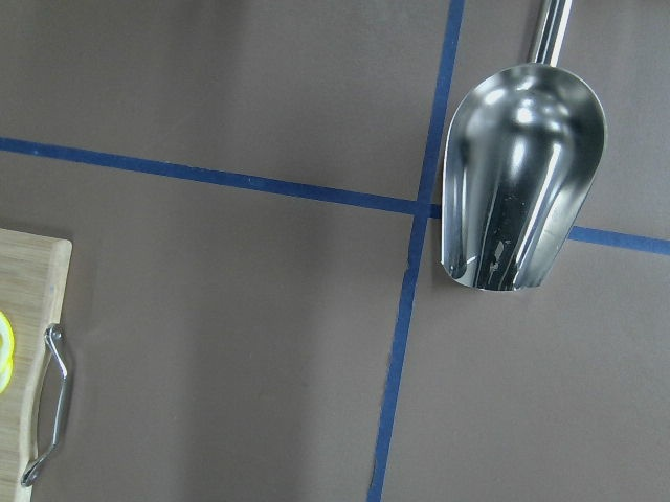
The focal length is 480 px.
What's the camera's distance to the spot at <568, 190>?
Roughly 31.5 cm
How far does the metal scoop at pixel <522, 177> lie from the point of view of this shot?
Roughly 31.8 cm
Camera distance of the spot at <7, 66>?
Roughly 36.2 cm
Say the depth of the spot at <369, 37>.
Roughly 34.9 cm
What's the camera depth reading for the spot at <488, 343>?
Roughly 34.5 cm
10 cm — is the spot at <411, 432> closer than that to the camera? Answer yes or no.
No
Quick one: depth of the spot at <536, 110>?
Roughly 31.1 cm
